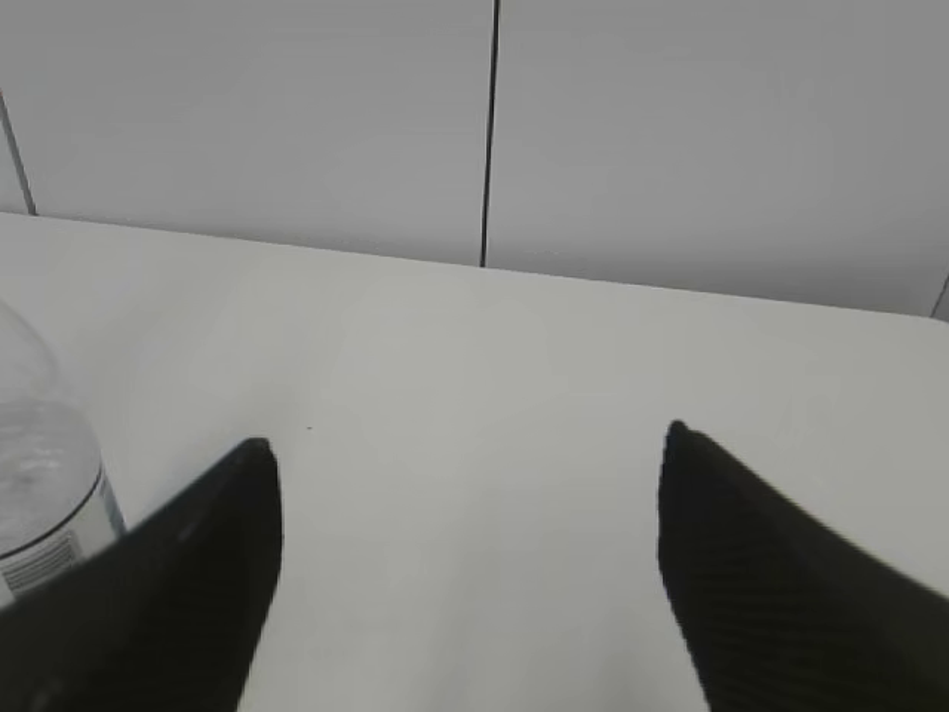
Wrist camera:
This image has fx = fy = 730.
Query: How far would my fingertips travel in a straight line to get to the bottle at 61,515?
Result: Distance is 17.3 centimeters.
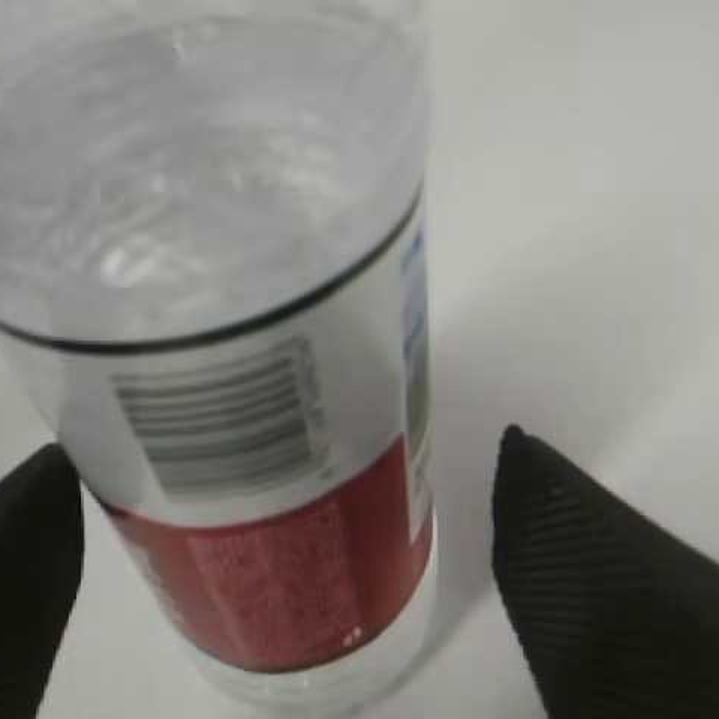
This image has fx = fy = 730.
Query: How far would my fingertips travel in a straight line to get to the bottle at 273,313?
Result: Distance is 5.2 centimeters.
